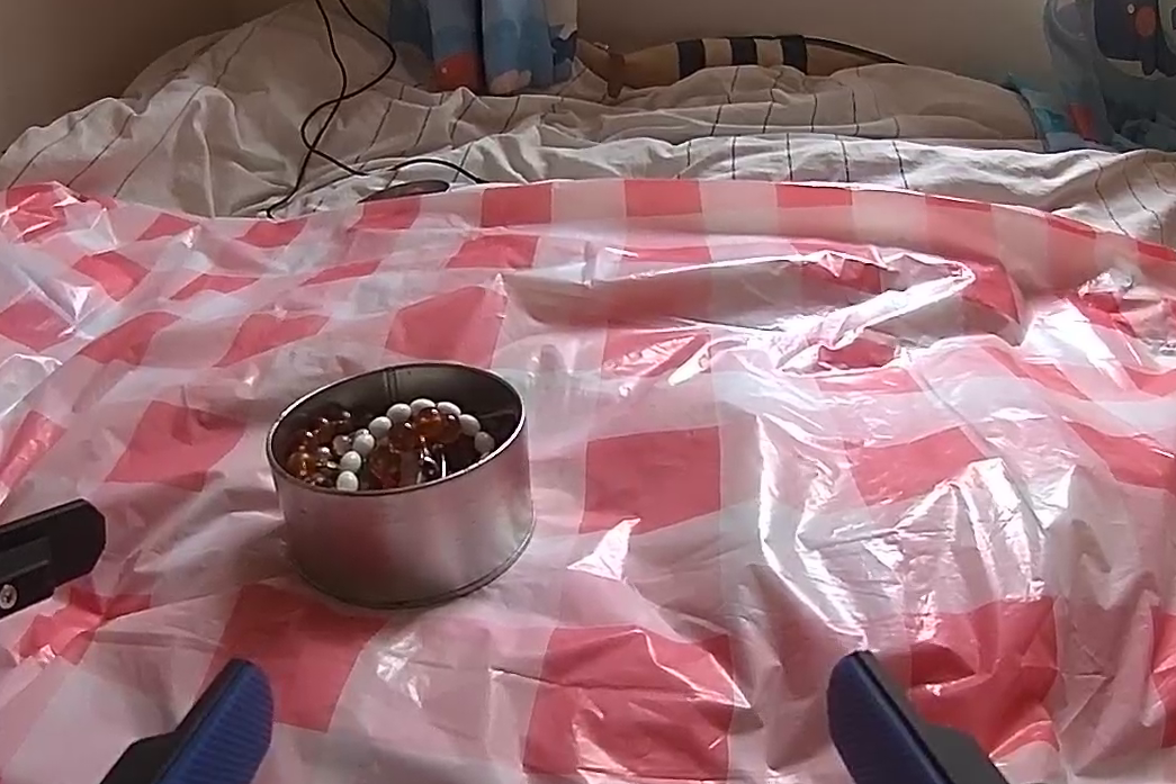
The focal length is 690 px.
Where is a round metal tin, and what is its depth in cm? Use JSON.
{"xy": [405, 534], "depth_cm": 22.2}
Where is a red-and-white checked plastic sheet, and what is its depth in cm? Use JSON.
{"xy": [772, 620], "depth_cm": 20.2}
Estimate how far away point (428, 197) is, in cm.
54.3
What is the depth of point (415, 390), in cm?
29.6
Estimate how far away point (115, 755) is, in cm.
18.6
